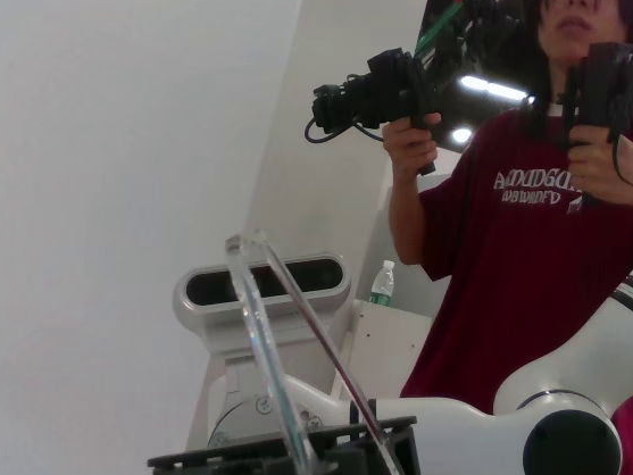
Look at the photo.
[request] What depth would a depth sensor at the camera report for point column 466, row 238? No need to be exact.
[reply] 1117 millimetres.
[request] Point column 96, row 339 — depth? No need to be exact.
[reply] 767 millimetres.
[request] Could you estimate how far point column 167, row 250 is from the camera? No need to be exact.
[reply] 789 millimetres.
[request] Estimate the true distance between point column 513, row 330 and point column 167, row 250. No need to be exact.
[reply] 521 millimetres.
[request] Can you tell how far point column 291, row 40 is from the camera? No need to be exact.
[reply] 834 millimetres.
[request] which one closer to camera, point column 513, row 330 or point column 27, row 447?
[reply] Point column 27, row 447.
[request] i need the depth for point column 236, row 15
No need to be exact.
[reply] 814 millimetres.
